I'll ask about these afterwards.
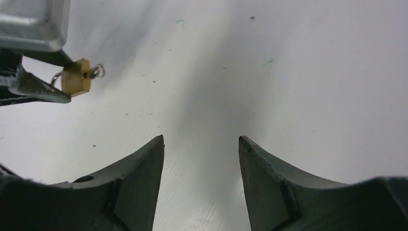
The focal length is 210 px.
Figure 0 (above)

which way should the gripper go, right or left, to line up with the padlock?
left

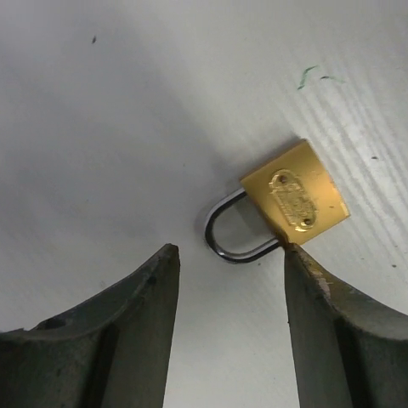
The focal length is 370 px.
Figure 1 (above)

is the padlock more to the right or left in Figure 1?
right

